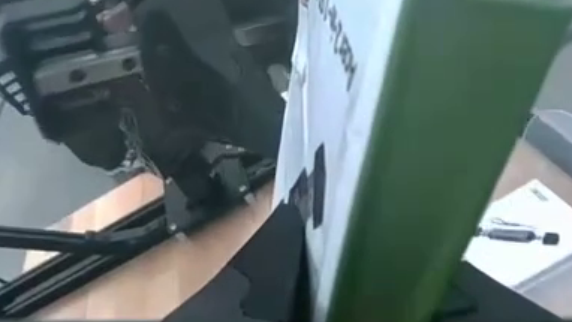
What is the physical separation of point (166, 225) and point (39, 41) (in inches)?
19.52

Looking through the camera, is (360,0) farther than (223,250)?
No

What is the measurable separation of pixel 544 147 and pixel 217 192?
1.288 feet

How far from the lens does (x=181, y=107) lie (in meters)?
0.188

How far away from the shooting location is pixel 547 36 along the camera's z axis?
4.5 centimetres

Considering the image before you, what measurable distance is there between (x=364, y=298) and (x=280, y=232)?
0.105 ft

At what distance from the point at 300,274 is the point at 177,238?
607mm

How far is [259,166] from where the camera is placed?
26.13 inches

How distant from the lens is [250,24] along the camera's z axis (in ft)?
0.692

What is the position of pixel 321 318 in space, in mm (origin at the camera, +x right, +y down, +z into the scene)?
(5, 22, 67)

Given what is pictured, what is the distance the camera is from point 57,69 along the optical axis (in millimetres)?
191

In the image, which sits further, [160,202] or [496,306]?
[160,202]

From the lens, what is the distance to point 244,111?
175 mm

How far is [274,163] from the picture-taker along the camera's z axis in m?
0.660

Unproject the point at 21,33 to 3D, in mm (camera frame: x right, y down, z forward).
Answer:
(-103, -49, 184)

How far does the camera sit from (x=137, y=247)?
662mm

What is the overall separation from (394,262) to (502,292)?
0.82 inches

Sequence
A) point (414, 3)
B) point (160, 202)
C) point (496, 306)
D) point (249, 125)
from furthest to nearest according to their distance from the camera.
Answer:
1. point (160, 202)
2. point (249, 125)
3. point (496, 306)
4. point (414, 3)

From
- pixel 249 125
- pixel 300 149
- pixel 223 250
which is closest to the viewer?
pixel 300 149

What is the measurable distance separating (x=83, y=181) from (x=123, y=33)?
2456 millimetres

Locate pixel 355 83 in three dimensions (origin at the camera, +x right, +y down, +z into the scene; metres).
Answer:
(0.009, -0.010, 0.061)

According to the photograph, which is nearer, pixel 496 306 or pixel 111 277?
pixel 496 306

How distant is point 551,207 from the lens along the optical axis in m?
0.441
